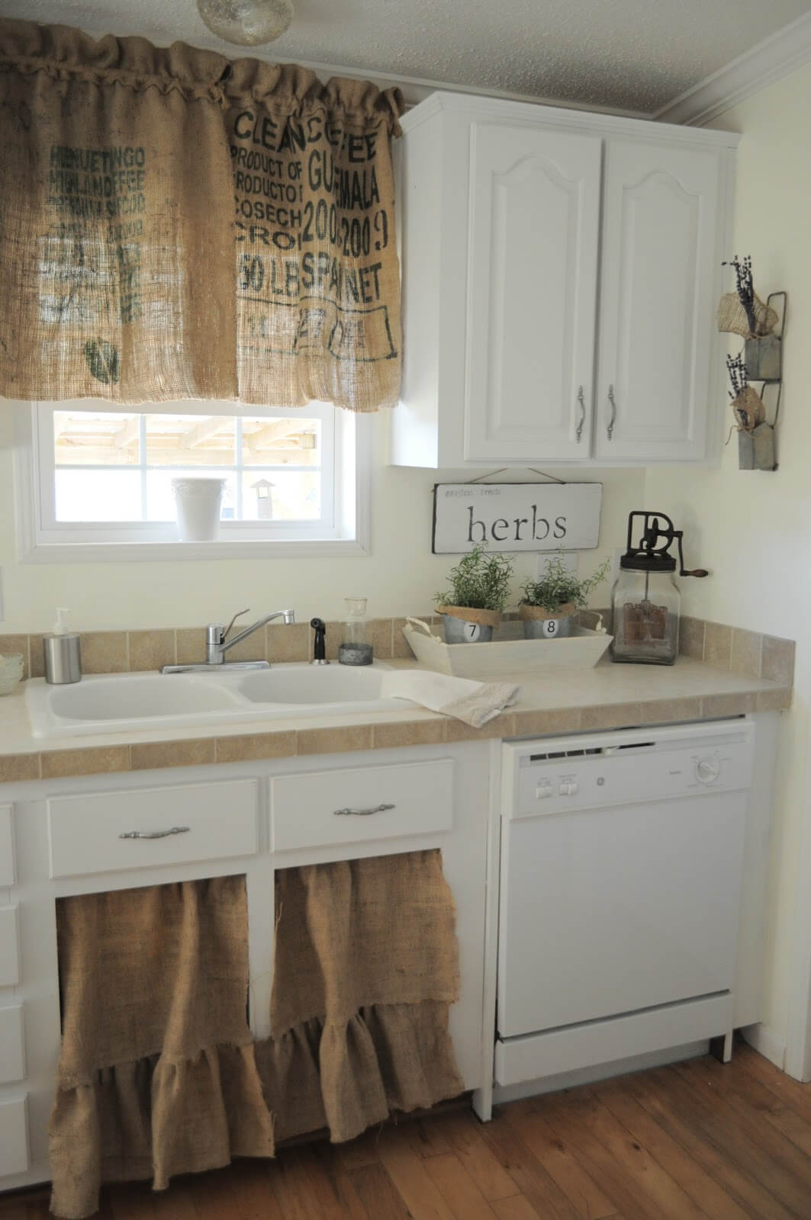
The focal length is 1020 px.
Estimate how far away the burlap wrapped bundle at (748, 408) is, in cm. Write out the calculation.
Edge pixels: (748, 385), (748, 432)
True size ≈ 11.4 cm
Size in the image = 432 − 385 = 47 px
Depth = focal length × true size / size in the image = 1020 × 11.4 / 47 = 247.4 cm
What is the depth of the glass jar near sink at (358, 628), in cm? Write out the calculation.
Edge pixels: (356, 598), (355, 666)
True size ≈ 17.7 cm
Size in the image = √((356 − 355)² + (666 − 598)²) = 68 px
Depth = focal length × true size / size in the image = 1020 × 17.7 / 68 = 265.5 cm
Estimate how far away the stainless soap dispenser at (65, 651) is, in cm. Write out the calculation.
Edge pixels: (59, 608), (64, 684)
True size ≈ 17.9 cm
Size in the image = √((64 − 59)² + (684 − 608)²) = 76 px
Depth = focal length × true size / size in the image = 1020 × 17.9 / 76 = 240.2 cm
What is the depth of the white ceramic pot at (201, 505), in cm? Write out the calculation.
Edge pixels: (198, 477), (198, 542)
True size ≈ 16.1 cm
Size in the image = 542 − 477 = 65 px
Depth = focal length × true size / size in the image = 1020 × 16.1 / 65 = 252.6 cm
